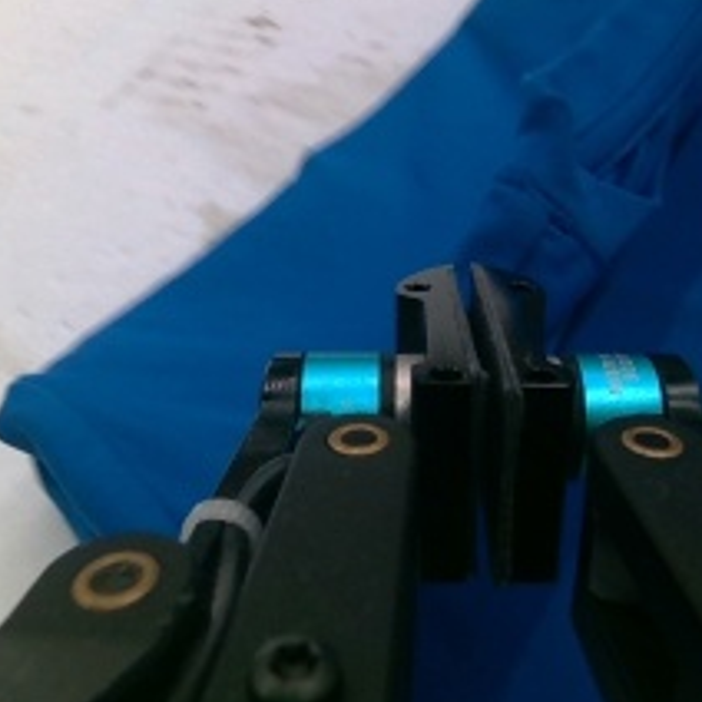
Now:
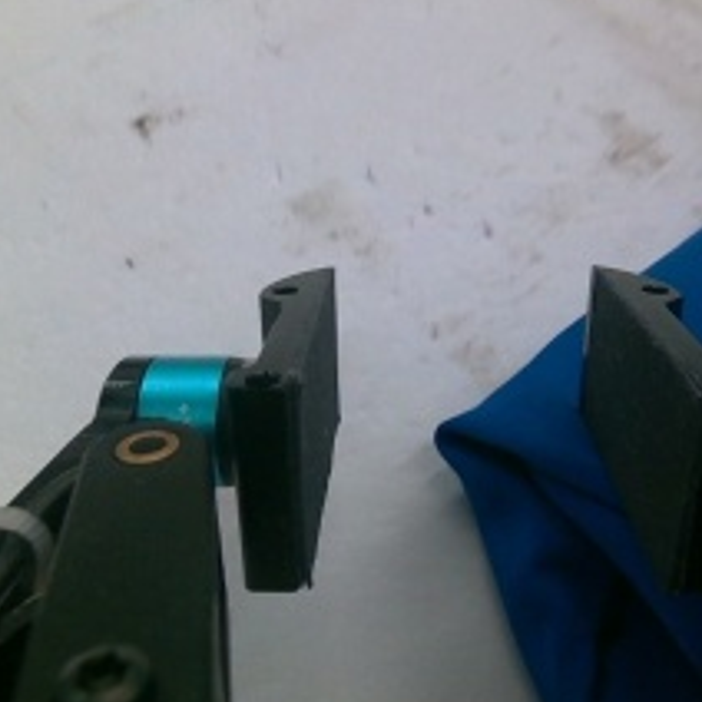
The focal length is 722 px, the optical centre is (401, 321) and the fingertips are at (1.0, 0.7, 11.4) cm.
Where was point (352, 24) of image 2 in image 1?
[11, 190]
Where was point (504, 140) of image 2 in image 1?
[125, 251]
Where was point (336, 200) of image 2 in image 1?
out of view
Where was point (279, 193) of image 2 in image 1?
out of view
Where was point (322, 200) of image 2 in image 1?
out of view
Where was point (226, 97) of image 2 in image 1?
out of view
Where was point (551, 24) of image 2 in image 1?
[168, 145]
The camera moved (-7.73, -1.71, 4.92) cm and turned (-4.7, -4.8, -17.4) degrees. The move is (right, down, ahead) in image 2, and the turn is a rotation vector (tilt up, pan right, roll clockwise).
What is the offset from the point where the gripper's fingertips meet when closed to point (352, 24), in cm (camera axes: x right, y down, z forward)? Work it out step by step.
In image 1: (11, 190)
Lens distortion: small
Without the rotation = (11, 190) rotated by (4.7, 4.8, 17.4) degrees = (141, 34)
Shift in x = 141 − 352 = -211 px
Pixels from centre = 141 − 401 = -260 px
Depth = (focal length × move right − pixels from centre × move ahead) / shift = (722 × (-7.73) − (-260) × 4.92) / (-211) = (-5581.06 − (-1279.2)) / (-211) = -4301.86 / (-211) = 20.4 cm
Right of the camera = (x − centre x) × depth / focal length = (352 − 401) × 20.4 / 722 = -1.4 cm
Down from the camera = (y − centre y) × depth / focal length = (24 − 321) × 20.4 / 722 = -8.4 cm
Offset = (right, down, depth) − fingertips = (-1.4, -8.4, 20.4) − (1.0, 0.7, 11.4) = (-2.4, -9.1, 9.0) cm
Is that point where the fingertips would close? no
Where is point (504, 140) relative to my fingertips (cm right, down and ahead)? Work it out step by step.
In image 1: (125, 251)
Lens distortion: small
Without the rotation = (125, 251) rotated by (4.7, 4.8, 17.4) degrees = (229, 124)
Shift in x = 229 − 504 = -275 px
Pixels from centre = 229 − 401 = -172 px
Depth = (focal length × move right − pixels from centre × move ahead) / shift = (722 × (-7.73) − (-172) × 4.92) / (-275) = (-5581.06 − (-846.24)) / (-275) = -4734.82 / (-275) = 17.2 cm
Right of the camera = (x − centre x) × depth / focal length = (504 − 401) × 17.2 / 722 = 2.5 cm
Down from the camera = (y − centre y) × depth / focal length = (140 − 321) × 17.2 / 722 = -4.3 cm
Offset = (right, down, depth) − fingertips = (2.5, -4.3, 17.2) − (1.0, 0.7, 11.4) = (1.5, -5.0, 5.8) cm
Is that point where the fingertips would close? no
